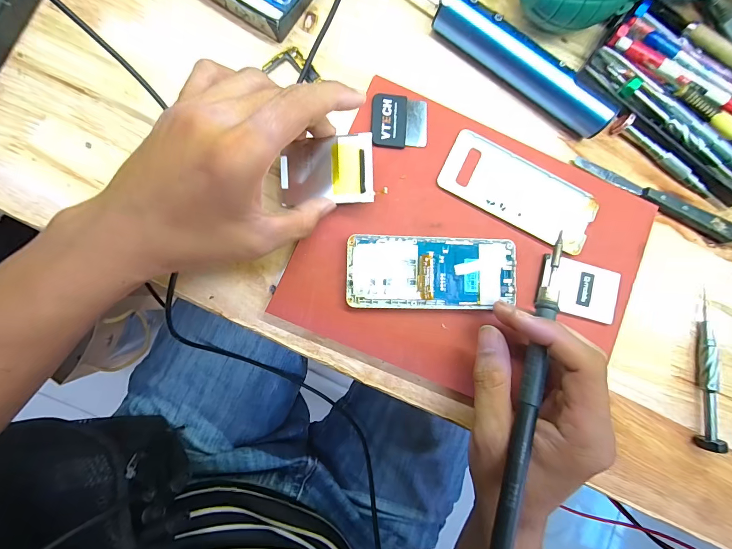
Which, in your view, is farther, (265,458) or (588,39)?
(265,458)

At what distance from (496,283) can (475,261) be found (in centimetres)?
2.2

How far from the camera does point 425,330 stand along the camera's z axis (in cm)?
24.0

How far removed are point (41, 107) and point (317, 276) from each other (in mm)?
223

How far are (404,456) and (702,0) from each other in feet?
1.65

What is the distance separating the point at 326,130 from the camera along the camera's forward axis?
222 millimetres

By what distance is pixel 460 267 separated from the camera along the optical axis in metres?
0.24

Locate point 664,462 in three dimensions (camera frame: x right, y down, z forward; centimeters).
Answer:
(23.1, 14.6, 26.2)

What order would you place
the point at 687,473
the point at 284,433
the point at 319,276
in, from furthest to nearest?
1. the point at 284,433
2. the point at 687,473
3. the point at 319,276

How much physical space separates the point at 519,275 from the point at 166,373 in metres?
0.34

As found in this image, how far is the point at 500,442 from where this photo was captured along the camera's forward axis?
0.630 feet

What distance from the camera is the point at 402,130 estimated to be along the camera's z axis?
0.818 ft

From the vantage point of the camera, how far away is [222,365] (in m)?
0.34

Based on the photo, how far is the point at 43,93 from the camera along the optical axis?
23.4cm

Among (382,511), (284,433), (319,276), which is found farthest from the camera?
(284,433)

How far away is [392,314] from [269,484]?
24.9 centimetres

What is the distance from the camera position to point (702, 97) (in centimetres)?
26.9

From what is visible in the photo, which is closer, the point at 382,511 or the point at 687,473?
the point at 687,473

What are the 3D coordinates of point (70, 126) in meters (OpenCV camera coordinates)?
(-0.205, -0.102, 0.234)

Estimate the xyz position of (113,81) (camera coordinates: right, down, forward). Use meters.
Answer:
(-0.181, -0.138, 0.241)

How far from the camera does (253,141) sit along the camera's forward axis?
0.15 meters

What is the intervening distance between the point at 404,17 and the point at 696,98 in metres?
0.24

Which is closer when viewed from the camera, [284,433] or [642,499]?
[642,499]
